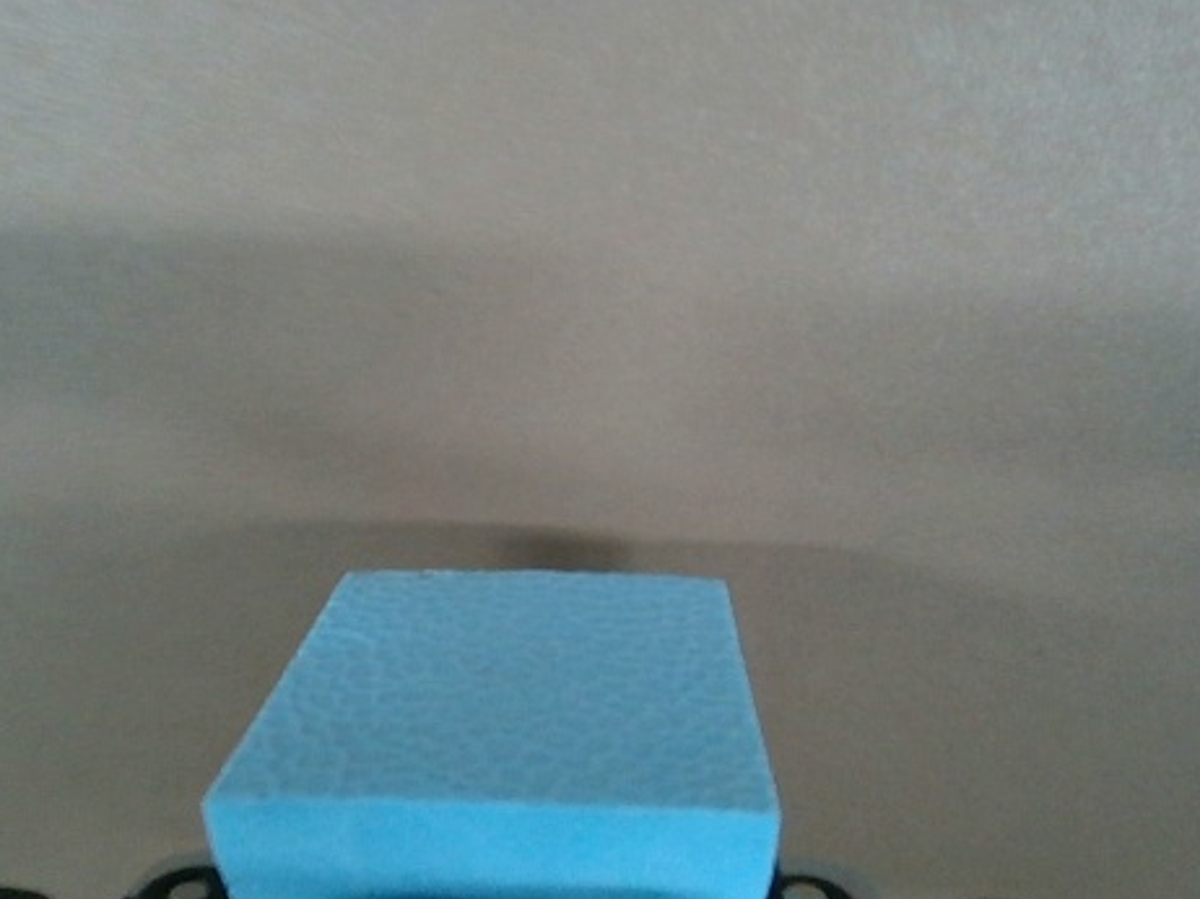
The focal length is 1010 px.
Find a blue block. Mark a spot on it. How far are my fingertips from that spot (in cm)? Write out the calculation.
Where the fingertips would meet: at (524, 844), depth ≈ 16.4 cm
Blue block: at (507, 739), depth ≈ 11.6 cm
Ahead = object depth − fingertip depth = 11.6 − 16.4 = -4.8 cm
Right of the fingertips ≈ 0.1 cm
Down from the fingertips ≈ -3.0 cm
Straight-line distance = √(ahead² + right² + down²) = √((-4.8)² + 0.1² + (-3.0)²) = 5.7 cm
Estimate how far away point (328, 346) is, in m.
0.175
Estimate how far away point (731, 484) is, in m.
0.180
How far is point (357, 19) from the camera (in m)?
0.161
